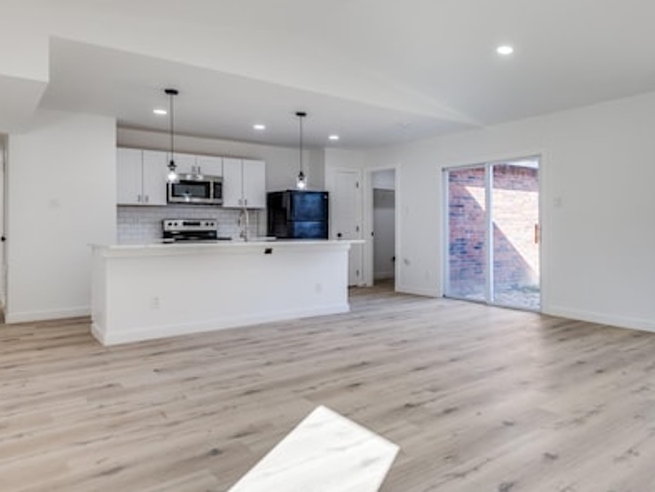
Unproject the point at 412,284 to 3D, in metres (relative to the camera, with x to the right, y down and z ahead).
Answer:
(1.45, 0.63, 7.92)

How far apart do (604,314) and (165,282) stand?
15.9 ft

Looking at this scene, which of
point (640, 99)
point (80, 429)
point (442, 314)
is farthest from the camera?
point (442, 314)

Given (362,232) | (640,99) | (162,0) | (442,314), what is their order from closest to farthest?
(162,0) → (640,99) → (442,314) → (362,232)

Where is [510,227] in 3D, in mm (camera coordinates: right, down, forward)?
(2610, -261, 6506)

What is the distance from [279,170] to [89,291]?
3459mm

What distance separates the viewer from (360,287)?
28.7 feet

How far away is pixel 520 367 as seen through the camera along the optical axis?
370 centimetres

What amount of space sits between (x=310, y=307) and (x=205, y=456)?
360 cm

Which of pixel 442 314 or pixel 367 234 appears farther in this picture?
pixel 367 234

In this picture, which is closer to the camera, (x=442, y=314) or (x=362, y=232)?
(x=442, y=314)

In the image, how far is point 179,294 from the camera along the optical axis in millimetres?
5358

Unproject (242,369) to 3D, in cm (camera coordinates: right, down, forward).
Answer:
(-64, 98, 402)

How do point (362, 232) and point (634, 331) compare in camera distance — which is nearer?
point (634, 331)

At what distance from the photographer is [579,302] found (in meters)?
5.47

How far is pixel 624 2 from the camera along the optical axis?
3249 millimetres

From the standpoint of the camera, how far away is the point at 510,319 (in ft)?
18.3

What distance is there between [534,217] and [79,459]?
5.47 meters

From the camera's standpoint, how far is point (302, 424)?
9.43 ft

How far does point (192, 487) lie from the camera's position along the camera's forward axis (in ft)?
7.49

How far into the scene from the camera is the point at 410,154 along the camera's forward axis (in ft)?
25.8

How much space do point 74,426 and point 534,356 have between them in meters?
3.37

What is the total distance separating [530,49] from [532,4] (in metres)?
0.73
